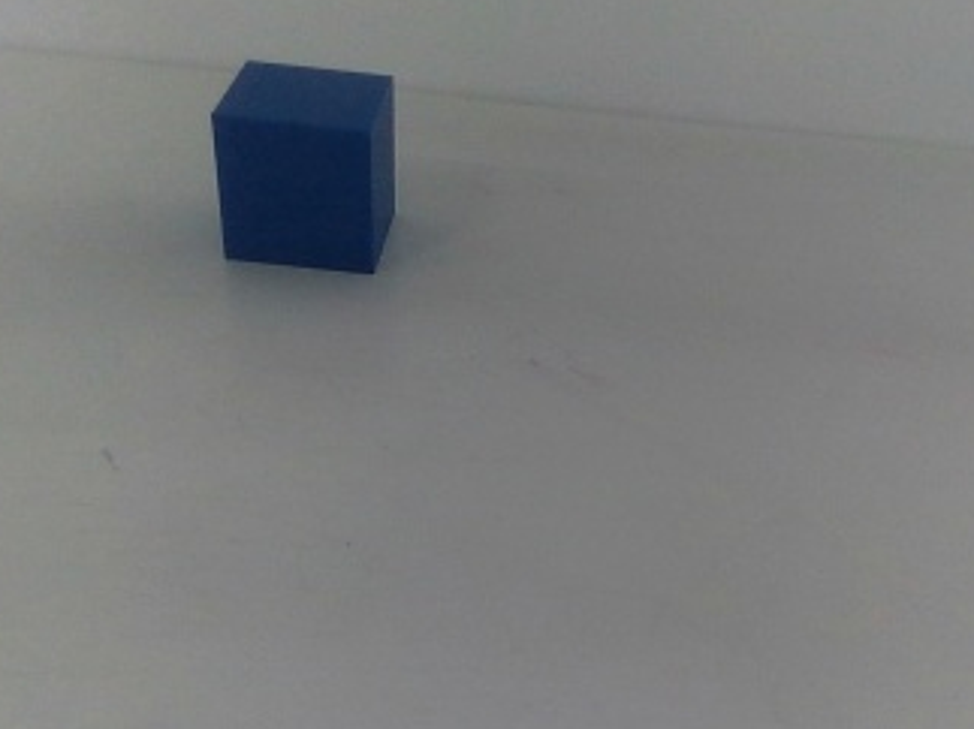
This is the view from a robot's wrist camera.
The blue cube is at a depth of 449 millimetres.
Side to side, the width of the blue cube is about 60 millimetres.
